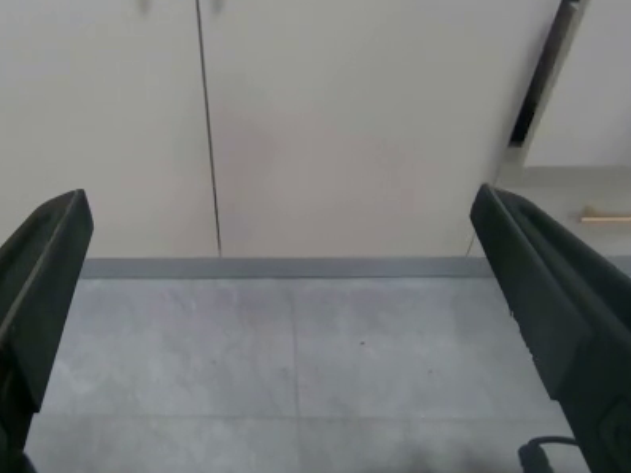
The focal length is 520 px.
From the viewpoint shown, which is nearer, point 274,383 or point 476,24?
point 476,24

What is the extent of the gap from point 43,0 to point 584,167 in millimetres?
775

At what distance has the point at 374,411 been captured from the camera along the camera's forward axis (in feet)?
2.71

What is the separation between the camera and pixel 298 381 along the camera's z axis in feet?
2.79

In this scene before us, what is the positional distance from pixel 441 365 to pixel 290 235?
0.33 m

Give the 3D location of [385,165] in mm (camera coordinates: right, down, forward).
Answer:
(99, -103, 778)

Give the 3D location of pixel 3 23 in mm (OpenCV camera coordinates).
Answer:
(-363, -250, 556)

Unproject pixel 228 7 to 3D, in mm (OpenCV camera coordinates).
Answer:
(-101, -265, 584)

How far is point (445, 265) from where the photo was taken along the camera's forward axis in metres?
1.02

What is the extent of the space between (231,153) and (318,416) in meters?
0.42

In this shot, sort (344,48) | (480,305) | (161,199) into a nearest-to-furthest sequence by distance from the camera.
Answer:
(344,48) → (161,199) → (480,305)

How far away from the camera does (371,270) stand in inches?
40.00

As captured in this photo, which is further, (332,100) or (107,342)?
(107,342)

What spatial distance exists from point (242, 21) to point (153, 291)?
548 millimetres

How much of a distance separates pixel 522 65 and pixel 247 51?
13.63 inches

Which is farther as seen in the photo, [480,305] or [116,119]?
[480,305]

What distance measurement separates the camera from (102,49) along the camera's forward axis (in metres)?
0.60

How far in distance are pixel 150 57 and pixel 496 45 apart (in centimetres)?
42.4

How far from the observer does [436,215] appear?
862mm

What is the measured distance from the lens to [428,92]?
0.70 metres

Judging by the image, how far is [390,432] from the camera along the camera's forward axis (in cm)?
80.1

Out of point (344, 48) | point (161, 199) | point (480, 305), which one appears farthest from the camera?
point (480, 305)

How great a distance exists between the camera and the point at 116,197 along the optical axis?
0.76 metres
